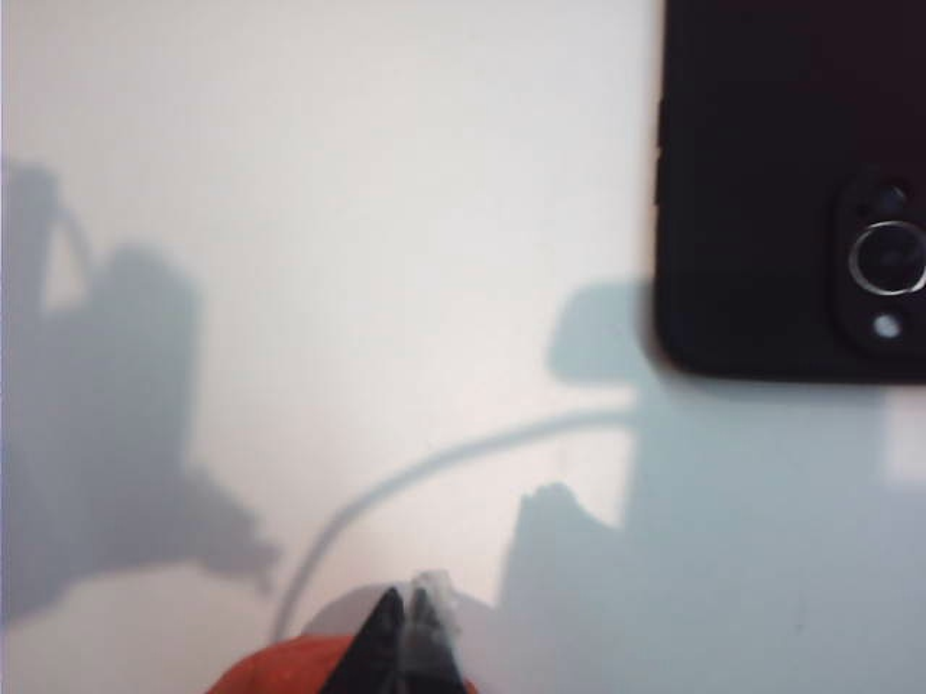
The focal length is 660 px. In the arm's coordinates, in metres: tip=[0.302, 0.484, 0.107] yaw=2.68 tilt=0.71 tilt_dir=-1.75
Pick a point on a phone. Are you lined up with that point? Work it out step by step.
Phone: at (796, 174)
Where the gripper would land, going straight down: (499, 534)
Error right in the picture ~ 0.064 m
Error up in the picture ~ 0.079 m
Picture right, in the arm's axes = (cos(yaw), sin(yaw)) = (cos(2.68), sin(2.68)) = (-0.895, 0.445)
Picture up, in the arm's axes = (-sin(yaw), cos(yaw)) = (-0.445, -0.895)
Move = error right * picture right + error up * picture up = 0.064 * (-0.895, 0.445) + 0.079 * (-0.445, -0.895) = (-0.092, -0.042) m
Target = tip + move = (0.302, 0.484) + (-0.092, -0.042) = (0.210, 0.442) m
Distance to move = sqrt((-0.092)**2 + (-0.042)**2) = 0.101 m
Lined up (within 0.02 m)? 0.101 >= 0.02, so no
